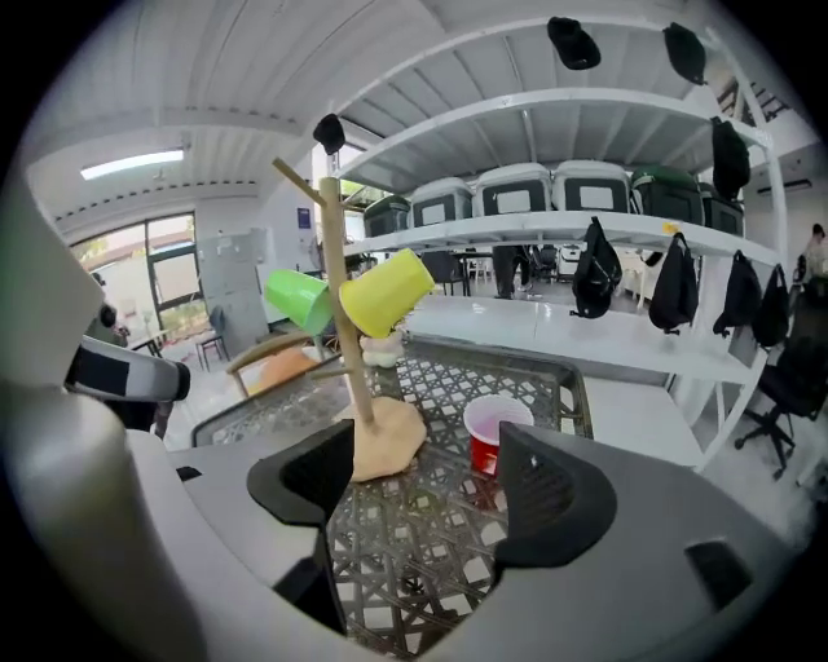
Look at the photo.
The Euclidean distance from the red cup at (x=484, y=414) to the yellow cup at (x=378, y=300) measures 167 mm.
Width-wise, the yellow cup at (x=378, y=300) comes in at 54 mm.
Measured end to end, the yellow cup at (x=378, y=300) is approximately 82 mm.
